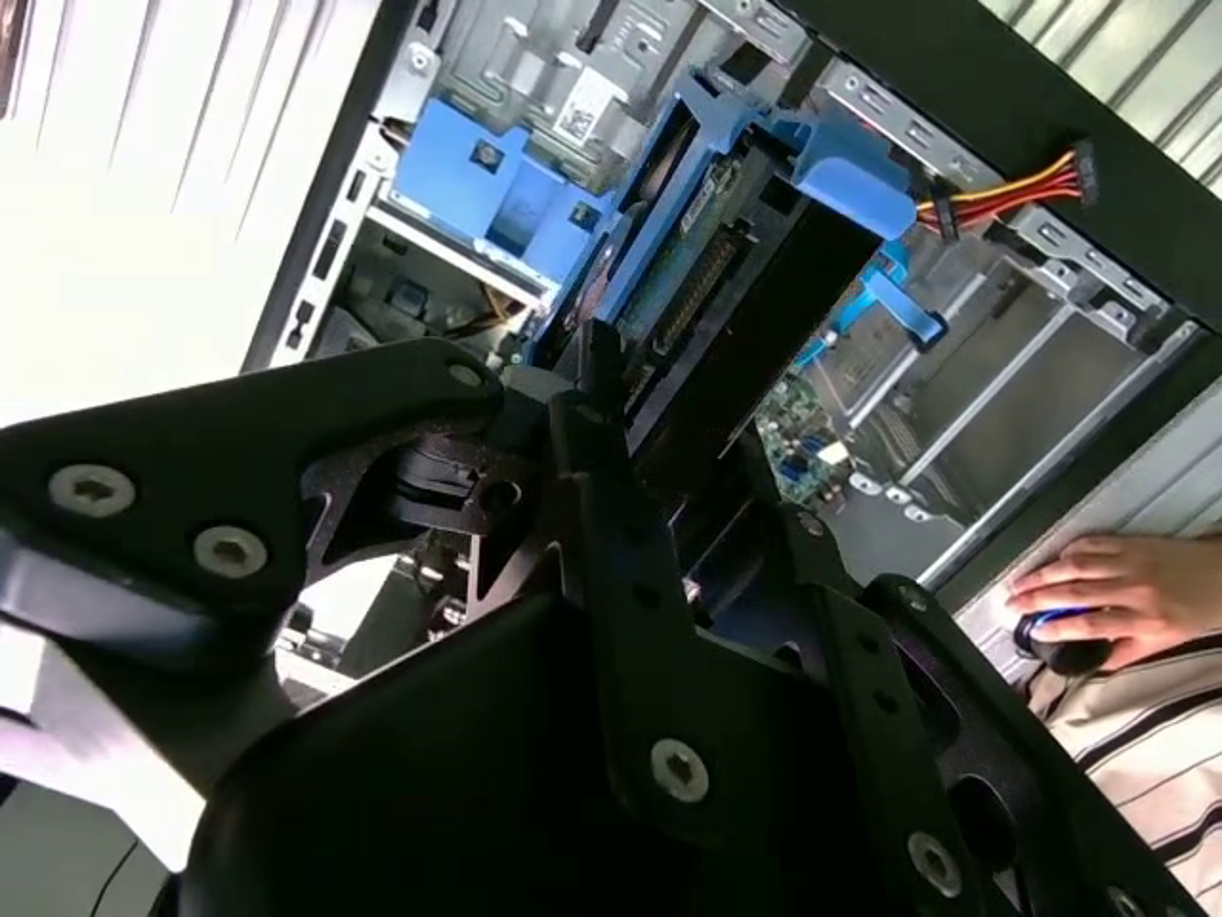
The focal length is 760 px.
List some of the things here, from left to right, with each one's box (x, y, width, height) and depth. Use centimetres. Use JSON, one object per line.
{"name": "blue plastic bracket", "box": [393, 99, 216, 186], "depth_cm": 28.5}
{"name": "blue plastic bracket", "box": [598, 75, 166, 248], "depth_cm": 14.5}
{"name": "green circuit board", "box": [756, 373, 94, 135], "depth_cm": 50.8}
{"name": "blue plastic bracket", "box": [771, 111, 145, 130], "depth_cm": 11.3}
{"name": "multicolored power cable", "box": [918, 143, 180, 94], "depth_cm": 26.9}

